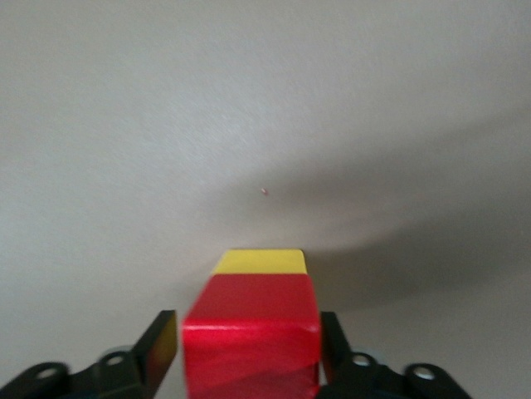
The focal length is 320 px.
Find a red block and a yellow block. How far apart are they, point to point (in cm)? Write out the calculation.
Red block: at (253, 333), depth ≈ 12.1 cm
Yellow block: at (259, 263), depth ≈ 18.5 cm
Offset across the image ≈ 1.5 cm
Depth offset = 18.5 − 12.1 = 6.4 cm
Distance = √(offset across the image² + depth offset²) = √(1.5² + 6.4²) = 6.6 cm
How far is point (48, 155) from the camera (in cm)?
20.9
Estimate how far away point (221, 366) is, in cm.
12.3
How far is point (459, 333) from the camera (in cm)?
21.3
